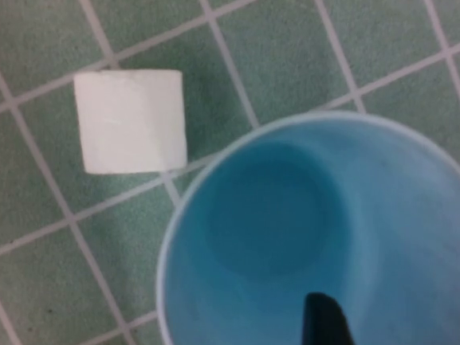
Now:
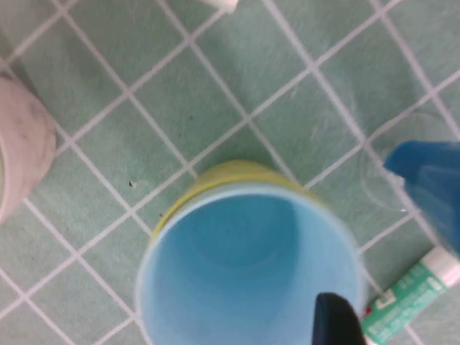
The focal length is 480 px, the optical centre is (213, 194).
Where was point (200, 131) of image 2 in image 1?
[60, 327]
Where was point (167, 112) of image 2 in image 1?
[22, 296]
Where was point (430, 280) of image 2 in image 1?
out of view
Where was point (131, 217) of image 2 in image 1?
out of view
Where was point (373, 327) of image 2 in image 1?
out of view
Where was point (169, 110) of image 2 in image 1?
[25, 293]
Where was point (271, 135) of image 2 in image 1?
out of view
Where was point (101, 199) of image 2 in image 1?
out of view
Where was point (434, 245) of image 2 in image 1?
out of view
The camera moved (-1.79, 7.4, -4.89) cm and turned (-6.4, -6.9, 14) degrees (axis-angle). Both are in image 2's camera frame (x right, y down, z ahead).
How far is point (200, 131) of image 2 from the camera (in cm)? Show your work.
Same point in image 1: (60, 327)
Lens distortion: small
With the camera's turn undone = (60, 327) rotated by (6.4, 6.9, -14) degrees = (152, 293)
Shift in y = 293 - 131 = 162 px
Pixels from centre = 293 - 194 = 99 px
Depth = (focal length * move down - pixels from centre * move ahead) / shift = (480 * 7.4 - 99 * (-4.89)) / 162 = (3552 - (-484.11)) / 162 = 4036.11 / 162 = 24.9 cm
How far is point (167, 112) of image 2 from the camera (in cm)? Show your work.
Same point in image 1: (22, 296)
Lens distortion: small
With the camera's turn undone = (22, 296) rotated by (6.4, 6.9, -14) degrees = (111, 273)
Shift in y = 273 - 112 = 161 px
Pixels from centre = 273 - 194 = 79 px
Depth = (focal length * move down - pixels from centre * move ahead) / shift = (480 * 7.4 - 79 * (-4.89)) / 161 = (3552 - (-386.31)) / 161 = 3938.31 / 161 = 24.5 cm
